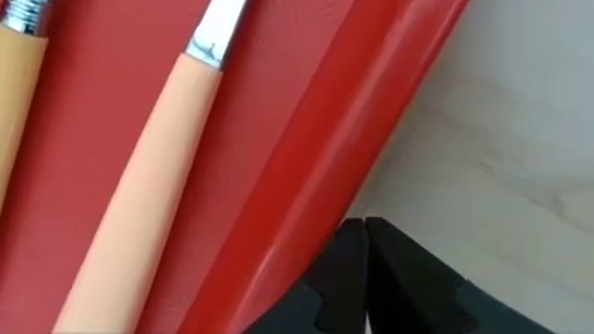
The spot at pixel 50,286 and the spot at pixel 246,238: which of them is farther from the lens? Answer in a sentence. Between the spot at pixel 50,286 and the spot at pixel 246,238, the more distant from the lens is the spot at pixel 50,286.
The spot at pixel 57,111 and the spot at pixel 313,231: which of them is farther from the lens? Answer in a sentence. Between the spot at pixel 57,111 and the spot at pixel 313,231, the more distant from the lens is the spot at pixel 57,111.
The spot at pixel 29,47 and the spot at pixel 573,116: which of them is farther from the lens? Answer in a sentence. Between the spot at pixel 29,47 and the spot at pixel 573,116, the more distant from the lens is the spot at pixel 29,47.
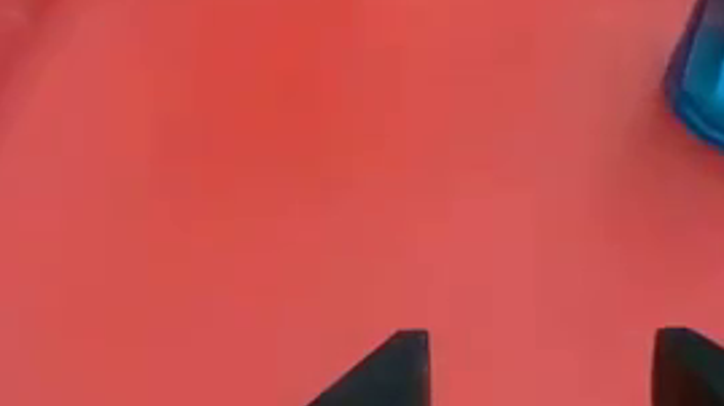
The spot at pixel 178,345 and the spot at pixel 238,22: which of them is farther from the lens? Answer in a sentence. Between the spot at pixel 178,345 and the spot at pixel 238,22, the more distant from the lens is the spot at pixel 238,22.
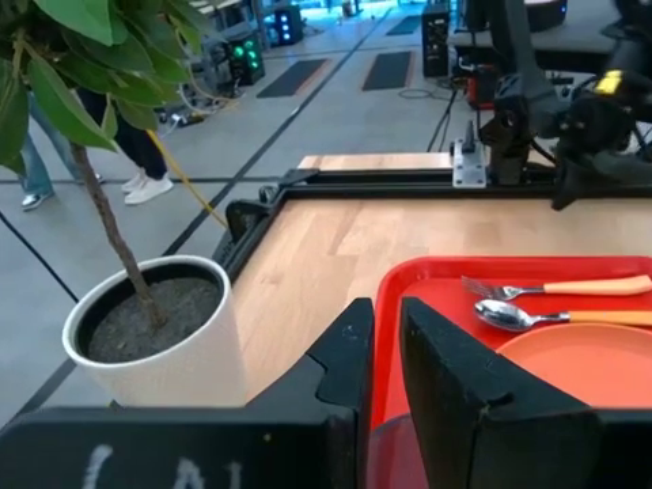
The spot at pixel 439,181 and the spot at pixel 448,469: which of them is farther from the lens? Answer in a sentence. Between the spot at pixel 439,181 and the spot at pixel 448,469, the more distant from the lens is the spot at pixel 439,181.
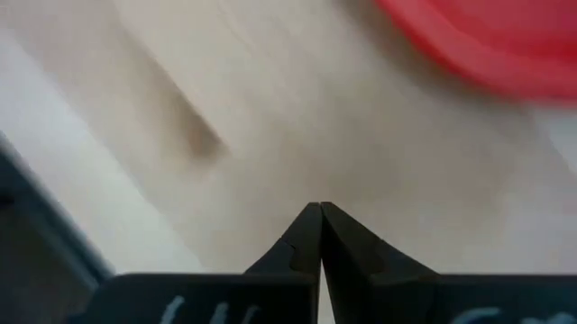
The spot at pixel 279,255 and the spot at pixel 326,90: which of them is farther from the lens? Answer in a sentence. Between the spot at pixel 279,255 and the spot at pixel 326,90, the more distant from the lens is the spot at pixel 326,90.
